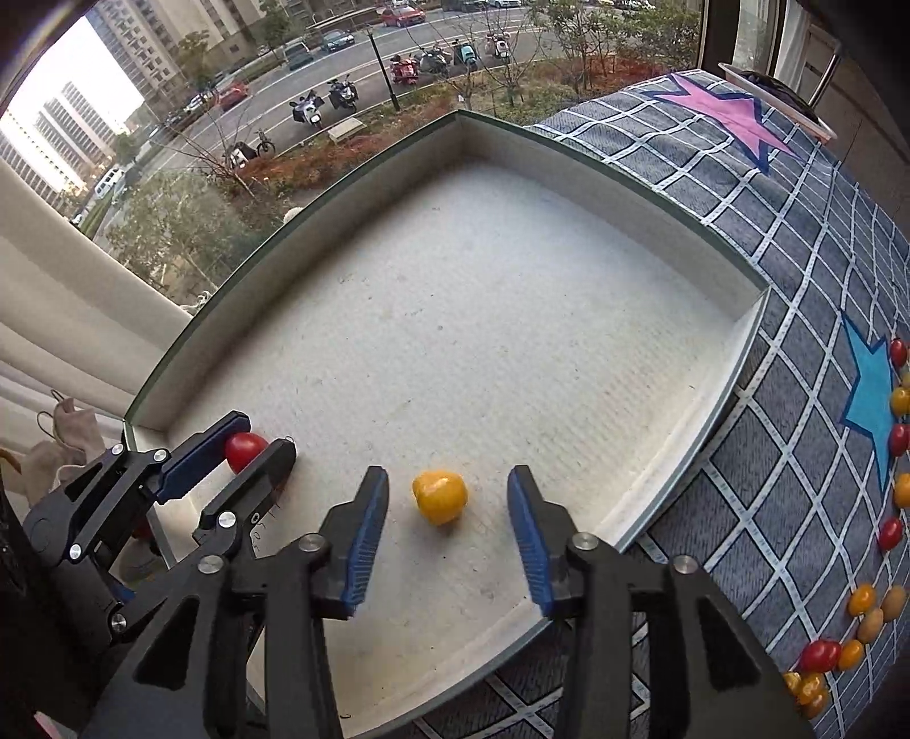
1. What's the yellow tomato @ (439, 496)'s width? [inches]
0.8 inches
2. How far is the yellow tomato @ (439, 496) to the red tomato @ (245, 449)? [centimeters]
8.6 centimeters
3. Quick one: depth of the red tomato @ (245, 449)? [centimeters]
13.2 centimeters
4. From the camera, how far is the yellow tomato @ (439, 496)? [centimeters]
12.2 centimeters
